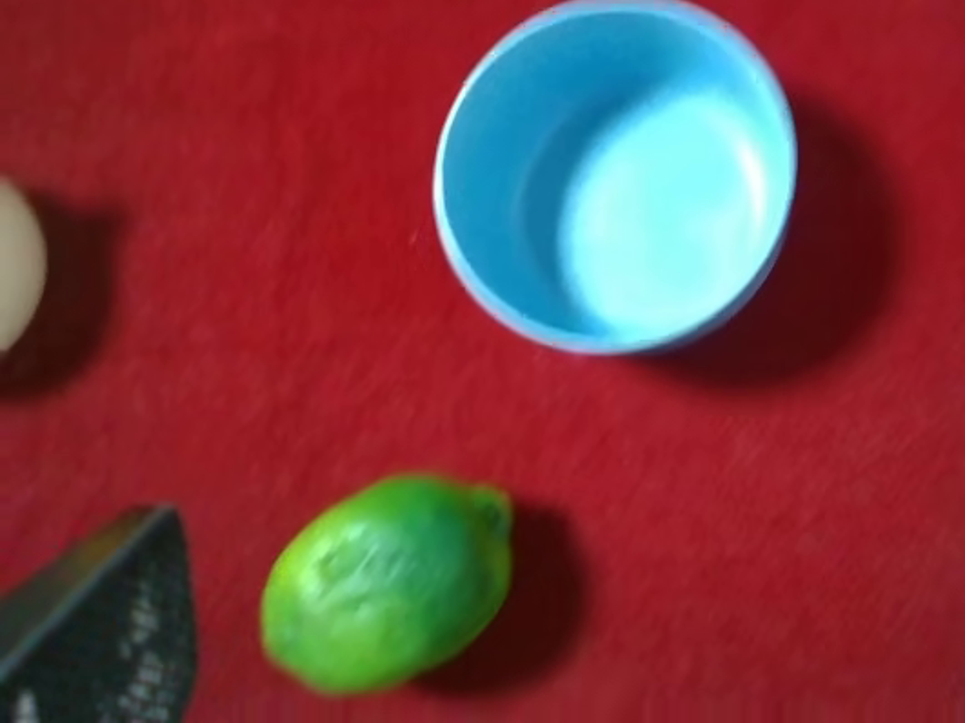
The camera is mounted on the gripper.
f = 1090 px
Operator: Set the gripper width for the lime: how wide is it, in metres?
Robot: 0.059 m.
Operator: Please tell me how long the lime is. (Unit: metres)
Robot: 0.087 m.
